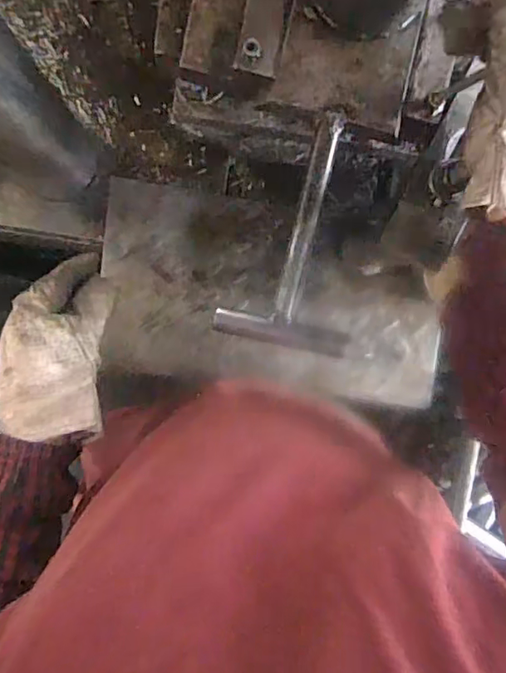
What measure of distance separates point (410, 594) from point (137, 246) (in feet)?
1.866

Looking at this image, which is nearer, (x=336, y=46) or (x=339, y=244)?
(x=336, y=46)

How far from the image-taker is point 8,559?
433mm

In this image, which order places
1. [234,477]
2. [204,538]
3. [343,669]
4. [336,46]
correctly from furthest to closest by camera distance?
[336,46], [234,477], [204,538], [343,669]

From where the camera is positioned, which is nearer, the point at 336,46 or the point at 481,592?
the point at 481,592

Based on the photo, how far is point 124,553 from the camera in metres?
0.307

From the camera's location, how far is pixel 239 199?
72.5cm

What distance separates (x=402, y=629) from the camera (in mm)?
248

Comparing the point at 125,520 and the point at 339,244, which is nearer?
the point at 125,520

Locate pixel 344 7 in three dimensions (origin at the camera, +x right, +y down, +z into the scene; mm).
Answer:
(84, -301, 502)

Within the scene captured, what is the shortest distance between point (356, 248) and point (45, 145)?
403 mm

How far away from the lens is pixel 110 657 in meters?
0.247

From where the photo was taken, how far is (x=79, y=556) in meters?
0.317

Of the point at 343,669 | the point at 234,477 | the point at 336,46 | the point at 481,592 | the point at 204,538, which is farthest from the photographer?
the point at 336,46

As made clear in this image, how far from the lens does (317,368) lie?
759mm

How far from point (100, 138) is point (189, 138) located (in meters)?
0.116

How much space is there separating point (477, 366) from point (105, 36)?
2.121 ft

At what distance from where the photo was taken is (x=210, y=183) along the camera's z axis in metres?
0.749

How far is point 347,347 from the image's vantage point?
75.7 cm

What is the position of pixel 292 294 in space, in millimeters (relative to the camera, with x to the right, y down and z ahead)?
(38, -40, 522)

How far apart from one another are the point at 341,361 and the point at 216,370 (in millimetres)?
174

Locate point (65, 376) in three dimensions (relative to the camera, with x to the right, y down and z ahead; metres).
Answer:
(-0.161, 0.034, 0.473)
